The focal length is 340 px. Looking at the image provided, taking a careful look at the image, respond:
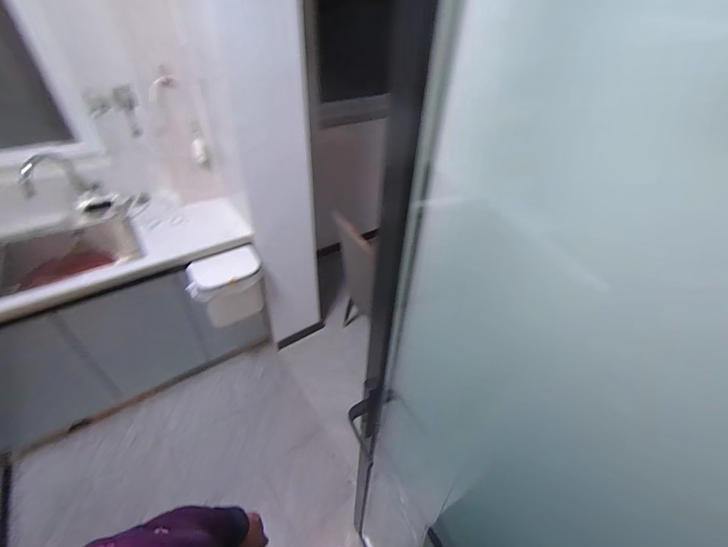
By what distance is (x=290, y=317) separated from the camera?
5.940 ft

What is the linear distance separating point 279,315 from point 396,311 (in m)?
1.398

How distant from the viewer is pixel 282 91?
1294mm

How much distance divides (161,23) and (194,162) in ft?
1.627

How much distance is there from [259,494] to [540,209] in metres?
1.584

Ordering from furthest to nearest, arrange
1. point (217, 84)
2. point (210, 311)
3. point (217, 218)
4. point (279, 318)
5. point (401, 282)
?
point (279, 318)
point (217, 218)
point (210, 311)
point (217, 84)
point (401, 282)

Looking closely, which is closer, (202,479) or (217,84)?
(217,84)

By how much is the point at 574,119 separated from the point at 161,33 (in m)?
1.447

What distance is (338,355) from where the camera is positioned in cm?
180.1

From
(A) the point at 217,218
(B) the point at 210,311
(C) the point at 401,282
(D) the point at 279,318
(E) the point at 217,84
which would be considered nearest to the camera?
(C) the point at 401,282

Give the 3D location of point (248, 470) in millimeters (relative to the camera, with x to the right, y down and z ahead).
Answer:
(-507, 860, 1483)

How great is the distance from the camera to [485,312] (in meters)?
1.449

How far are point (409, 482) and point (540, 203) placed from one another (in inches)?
46.53

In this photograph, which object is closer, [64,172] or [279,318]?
[64,172]

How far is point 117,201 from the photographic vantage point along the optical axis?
53.39 inches

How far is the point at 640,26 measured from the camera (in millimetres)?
482

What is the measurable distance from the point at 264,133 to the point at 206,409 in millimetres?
1338

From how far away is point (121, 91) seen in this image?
1.229 meters

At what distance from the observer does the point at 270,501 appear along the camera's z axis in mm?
1395

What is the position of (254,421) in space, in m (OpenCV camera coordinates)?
(-0.529, 0.715, 1.642)

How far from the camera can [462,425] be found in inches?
55.86

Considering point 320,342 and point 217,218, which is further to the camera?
point 320,342

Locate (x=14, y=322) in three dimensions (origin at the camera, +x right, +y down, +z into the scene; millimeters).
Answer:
(-1296, 183, 1258)
